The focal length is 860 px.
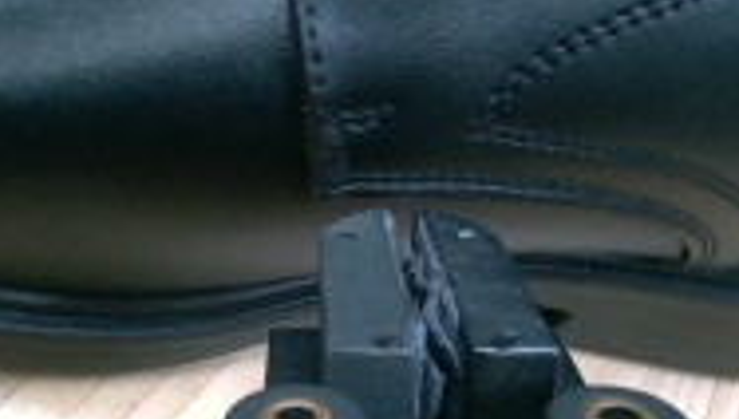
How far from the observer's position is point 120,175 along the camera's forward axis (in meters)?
0.129

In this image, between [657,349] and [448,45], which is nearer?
[448,45]

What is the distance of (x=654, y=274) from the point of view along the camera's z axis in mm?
168

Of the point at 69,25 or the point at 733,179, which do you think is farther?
the point at 733,179

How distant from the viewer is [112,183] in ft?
0.424

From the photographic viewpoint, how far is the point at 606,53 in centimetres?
13.6

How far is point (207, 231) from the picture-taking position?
0.137 m

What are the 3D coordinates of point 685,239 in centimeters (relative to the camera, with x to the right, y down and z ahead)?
(5.7, 0.6, 16.0)

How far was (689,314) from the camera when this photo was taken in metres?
0.176

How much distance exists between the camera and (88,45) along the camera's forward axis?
0.125 meters

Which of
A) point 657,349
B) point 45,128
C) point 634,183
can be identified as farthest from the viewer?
point 657,349

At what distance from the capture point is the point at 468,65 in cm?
13.5

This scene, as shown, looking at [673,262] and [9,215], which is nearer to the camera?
[9,215]

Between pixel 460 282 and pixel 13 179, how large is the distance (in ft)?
0.240

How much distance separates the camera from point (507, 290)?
90mm

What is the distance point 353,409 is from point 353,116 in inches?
2.73

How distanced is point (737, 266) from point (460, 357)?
107 millimetres

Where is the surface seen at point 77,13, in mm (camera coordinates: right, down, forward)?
(-43, -29, 126)

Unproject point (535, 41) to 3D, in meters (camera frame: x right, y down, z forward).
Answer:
(0.025, -0.025, 0.135)

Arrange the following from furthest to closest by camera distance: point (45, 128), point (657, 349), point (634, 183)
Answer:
point (657, 349) > point (634, 183) > point (45, 128)

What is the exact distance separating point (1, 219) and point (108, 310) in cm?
2.4
